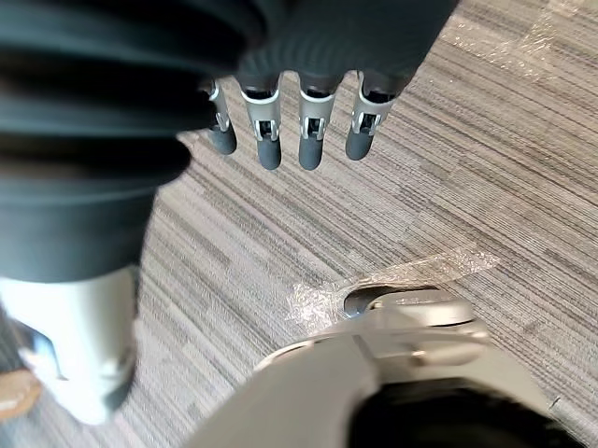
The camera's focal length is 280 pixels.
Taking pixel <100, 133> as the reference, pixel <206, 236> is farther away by 61.0 cm.
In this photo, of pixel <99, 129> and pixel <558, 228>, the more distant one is pixel <558, 228>.
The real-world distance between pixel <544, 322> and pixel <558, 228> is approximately 15.9 cm.
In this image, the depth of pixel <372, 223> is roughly 55.5 cm.
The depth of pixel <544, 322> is 46.5 cm.
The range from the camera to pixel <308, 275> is 58.6 cm.
